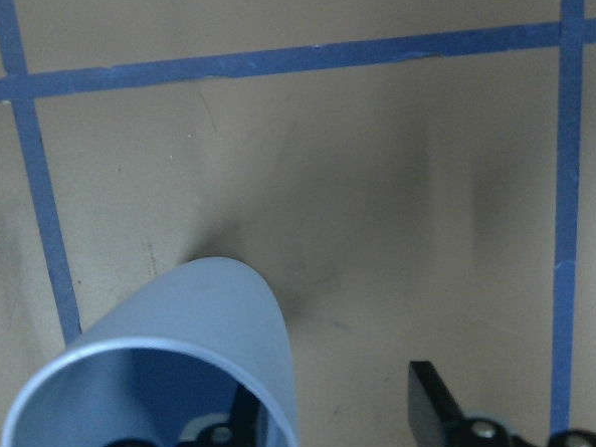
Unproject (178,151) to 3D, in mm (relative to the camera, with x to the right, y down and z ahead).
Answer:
(-52, -32, 205)

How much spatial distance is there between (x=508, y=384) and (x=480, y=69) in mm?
151

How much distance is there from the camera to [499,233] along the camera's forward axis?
21.2cm

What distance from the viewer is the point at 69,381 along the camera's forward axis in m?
0.14

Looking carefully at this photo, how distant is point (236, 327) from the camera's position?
0.13m

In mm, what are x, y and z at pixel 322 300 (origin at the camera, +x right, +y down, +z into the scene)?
(11, 37, 221)

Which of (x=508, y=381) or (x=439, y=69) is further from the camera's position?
(x=508, y=381)

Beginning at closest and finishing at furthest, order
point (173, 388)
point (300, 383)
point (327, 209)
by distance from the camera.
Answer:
point (173, 388) → point (327, 209) → point (300, 383)

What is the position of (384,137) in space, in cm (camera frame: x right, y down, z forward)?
(3.8, -3.8, 20.2)

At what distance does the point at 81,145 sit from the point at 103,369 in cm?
9.8

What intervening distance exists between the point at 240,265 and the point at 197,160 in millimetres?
50

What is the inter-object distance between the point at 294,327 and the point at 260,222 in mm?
54

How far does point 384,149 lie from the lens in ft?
0.67

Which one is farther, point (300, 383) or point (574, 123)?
point (300, 383)

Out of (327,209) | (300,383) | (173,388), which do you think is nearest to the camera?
(173,388)

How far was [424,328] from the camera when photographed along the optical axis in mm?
224

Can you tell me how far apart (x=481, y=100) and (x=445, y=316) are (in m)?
0.10

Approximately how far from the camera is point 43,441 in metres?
0.13

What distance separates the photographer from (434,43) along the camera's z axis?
19.3 cm

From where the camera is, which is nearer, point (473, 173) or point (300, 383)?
point (473, 173)

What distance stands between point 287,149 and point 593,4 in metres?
0.14

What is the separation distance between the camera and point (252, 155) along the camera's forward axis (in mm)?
205

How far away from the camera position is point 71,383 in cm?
14.1
